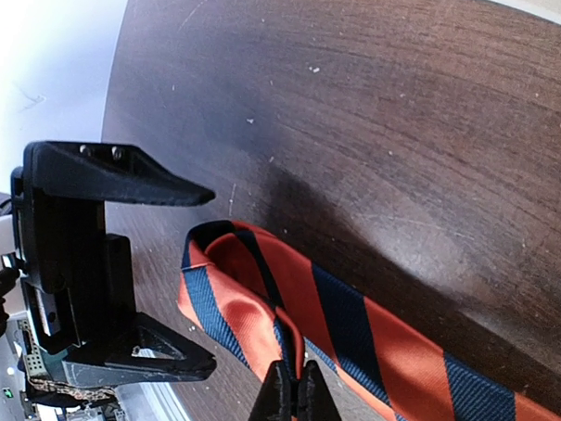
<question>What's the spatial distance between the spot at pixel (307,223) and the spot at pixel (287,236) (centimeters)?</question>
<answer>About 1.3 centimeters.</answer>
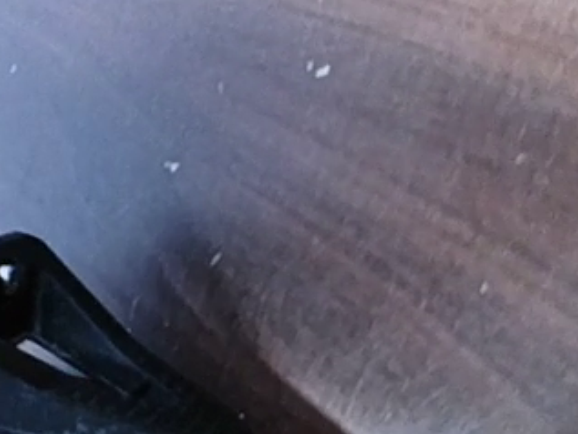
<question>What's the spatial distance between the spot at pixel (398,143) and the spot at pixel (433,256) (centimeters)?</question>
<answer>About 2.0 centimeters.</answer>
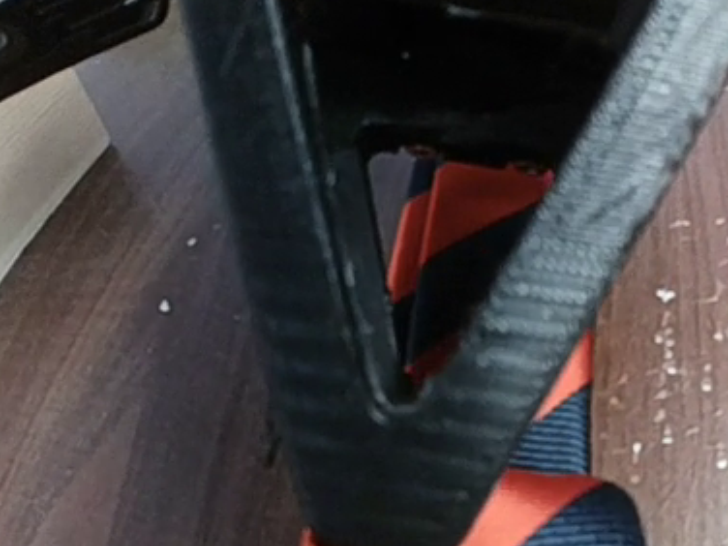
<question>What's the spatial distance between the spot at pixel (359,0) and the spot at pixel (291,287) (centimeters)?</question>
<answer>About 3.4 centimeters.</answer>
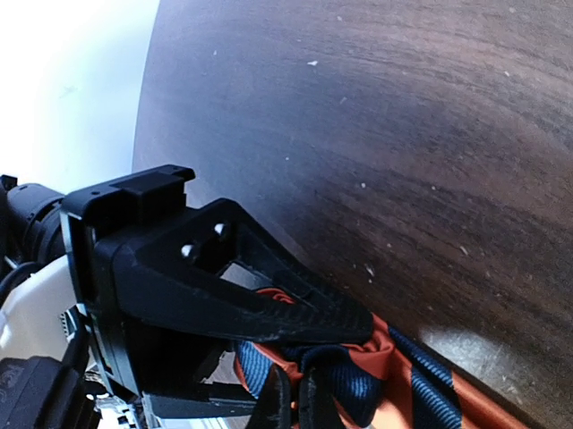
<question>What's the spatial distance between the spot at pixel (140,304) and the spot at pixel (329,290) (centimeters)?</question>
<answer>About 6.3 centimeters.</answer>
